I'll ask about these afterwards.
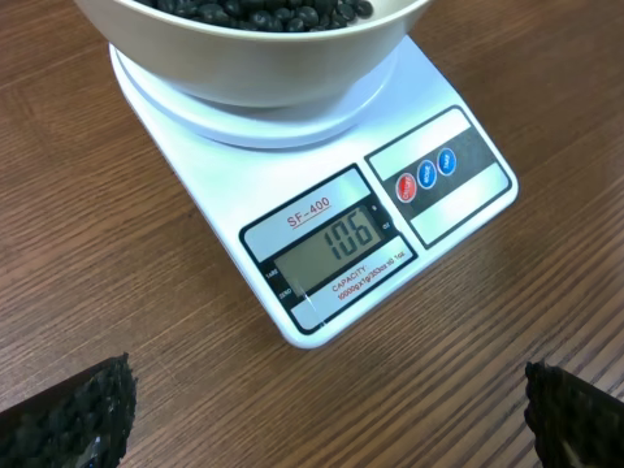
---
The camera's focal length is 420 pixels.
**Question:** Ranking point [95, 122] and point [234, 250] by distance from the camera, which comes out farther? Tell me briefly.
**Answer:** Point [95, 122] is further.

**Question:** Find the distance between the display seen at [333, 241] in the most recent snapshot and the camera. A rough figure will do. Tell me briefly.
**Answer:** That's 197 mm.

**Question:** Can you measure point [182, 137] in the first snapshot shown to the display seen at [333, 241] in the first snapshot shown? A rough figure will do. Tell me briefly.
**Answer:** Close to 84 mm.

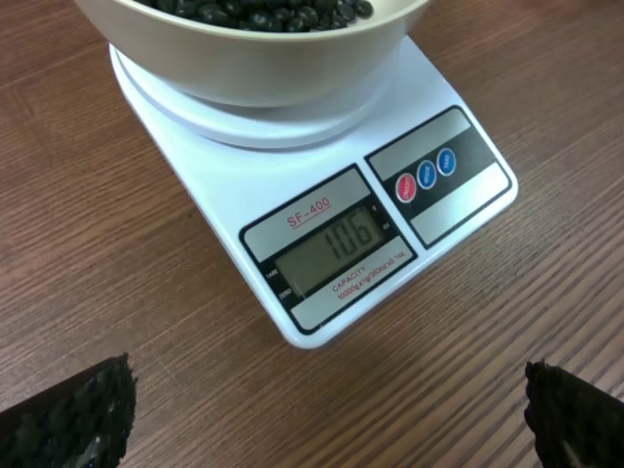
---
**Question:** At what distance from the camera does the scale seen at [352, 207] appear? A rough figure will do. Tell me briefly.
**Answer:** That's 203 mm.

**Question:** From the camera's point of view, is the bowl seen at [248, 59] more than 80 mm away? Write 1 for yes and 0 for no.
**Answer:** 1

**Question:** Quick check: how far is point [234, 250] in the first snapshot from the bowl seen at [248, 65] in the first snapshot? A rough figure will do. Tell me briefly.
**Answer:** Estimated: 80 mm.

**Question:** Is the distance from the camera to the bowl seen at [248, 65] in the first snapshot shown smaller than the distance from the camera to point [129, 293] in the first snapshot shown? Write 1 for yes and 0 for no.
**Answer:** 1

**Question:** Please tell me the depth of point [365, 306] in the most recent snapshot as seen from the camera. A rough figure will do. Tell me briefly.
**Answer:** 193 mm from the camera.

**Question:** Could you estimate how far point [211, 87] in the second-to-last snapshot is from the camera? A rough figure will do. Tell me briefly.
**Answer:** Estimated at 155 mm.

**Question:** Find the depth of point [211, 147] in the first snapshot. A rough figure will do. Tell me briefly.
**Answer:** The depth is 198 mm.

